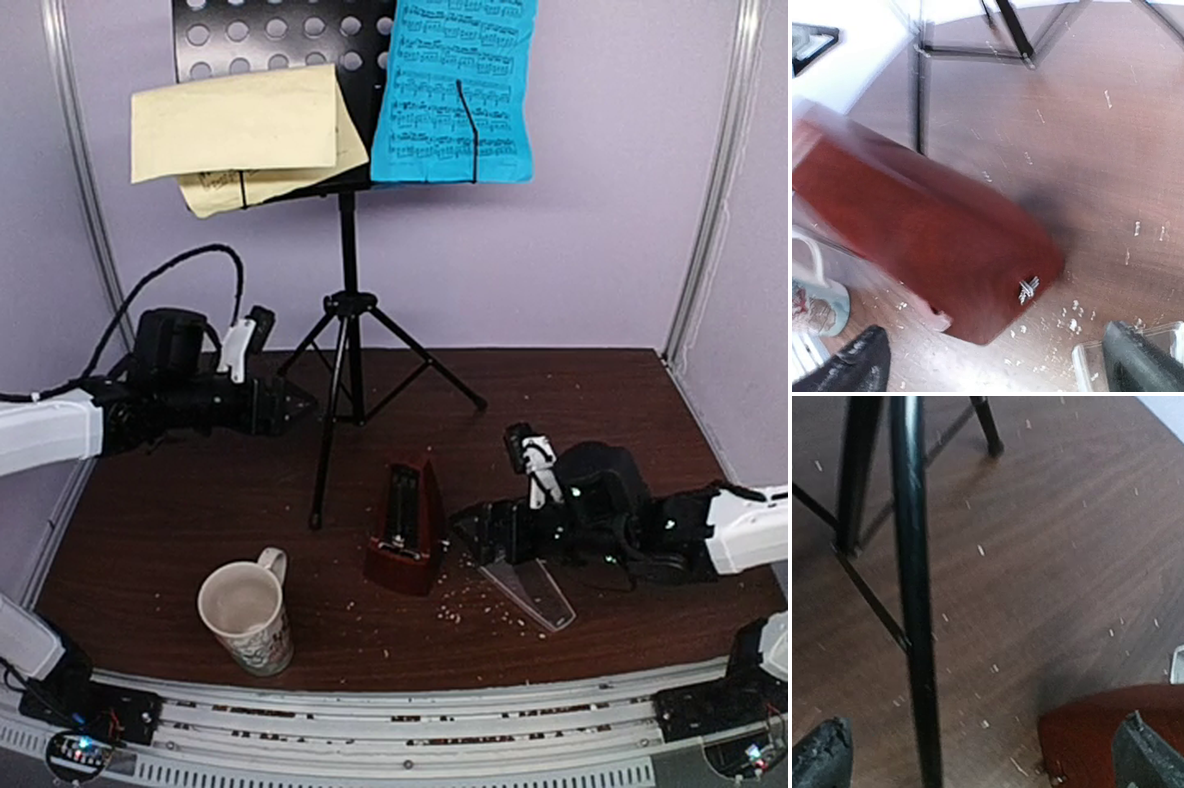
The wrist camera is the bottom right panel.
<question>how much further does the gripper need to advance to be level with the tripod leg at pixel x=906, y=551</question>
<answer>It's 7.8 centimeters.</answer>
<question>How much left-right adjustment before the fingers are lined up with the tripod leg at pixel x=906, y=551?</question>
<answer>About 3.1 centimeters to the left.</answer>
